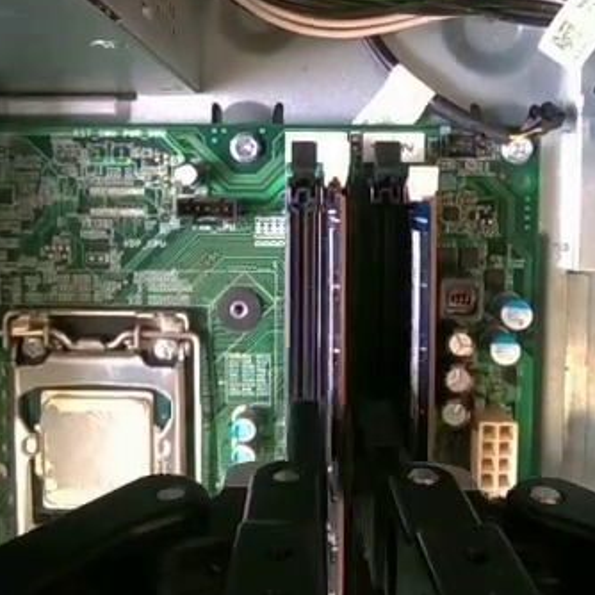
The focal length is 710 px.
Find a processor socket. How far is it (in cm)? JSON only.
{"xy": [104, 382], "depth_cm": 18.8}
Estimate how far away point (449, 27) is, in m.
0.20
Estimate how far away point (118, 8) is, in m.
0.11
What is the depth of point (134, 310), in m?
0.19
